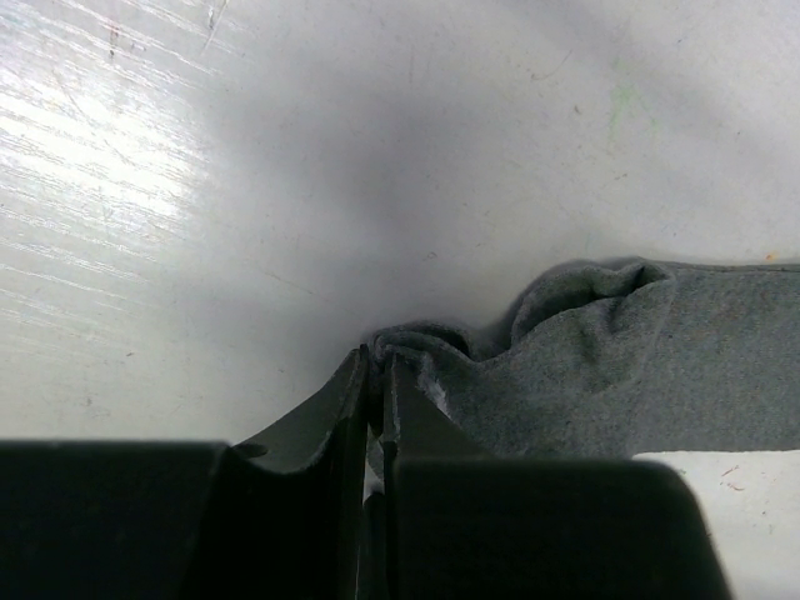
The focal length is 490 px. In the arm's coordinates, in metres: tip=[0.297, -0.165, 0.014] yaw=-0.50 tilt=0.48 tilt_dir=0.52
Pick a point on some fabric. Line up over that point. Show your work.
Fabric: at (631, 359)
Where the gripper would land: (373, 348)
Error right in the image ≈ 0.091 m
Error up in the image ≈ -0.012 m
Image right, in the arm's axes = (cos(yaw), sin(yaw)) = (cos(-0.50), sin(-0.50)) = (0.878, -0.479)
Image up, in the arm's axes = (-sin(yaw), cos(yaw)) = (0.479, 0.878)
Move = error right × image right + error up × image up = 0.091 × (0.878, -0.479) + (-0.012) × (0.479, 0.878) = (0.074, -0.054) m
Goal = tip + move = (0.297, -0.165) + (0.074, -0.054) = (0.371, -0.219) m
Distance to move = √(0.074² + (-0.054)²) = 0.092 m
Lined up to begin with (within 0.02 m)? 0.092 ≥ 0.02, so no
